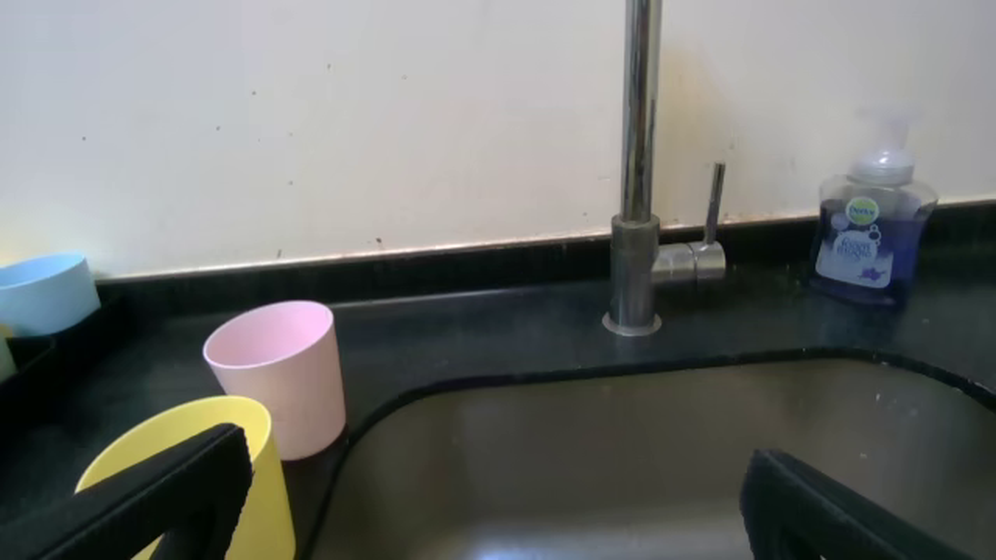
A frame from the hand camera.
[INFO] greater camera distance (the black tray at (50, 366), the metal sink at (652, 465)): the black tray
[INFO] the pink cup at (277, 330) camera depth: 13.5 in
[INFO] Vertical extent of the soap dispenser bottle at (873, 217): 4.8 in
